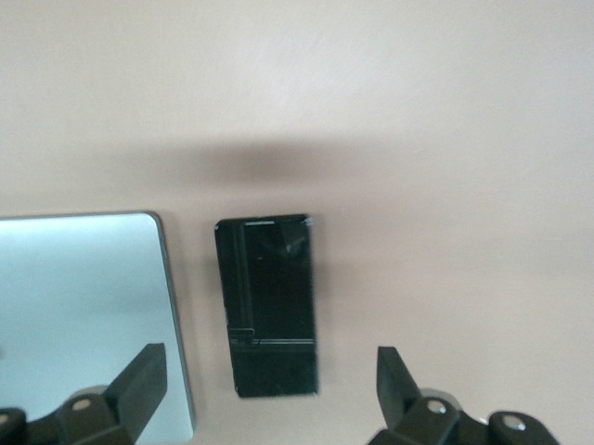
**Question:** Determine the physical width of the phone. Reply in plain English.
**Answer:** Roughly 2.7 inches.

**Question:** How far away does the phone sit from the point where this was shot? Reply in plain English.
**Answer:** Approximately 11.1 inches.

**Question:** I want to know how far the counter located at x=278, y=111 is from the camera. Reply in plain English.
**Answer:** Close to 9.8 inches.

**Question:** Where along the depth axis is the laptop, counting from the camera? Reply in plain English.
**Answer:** Close to 11.1 inches.

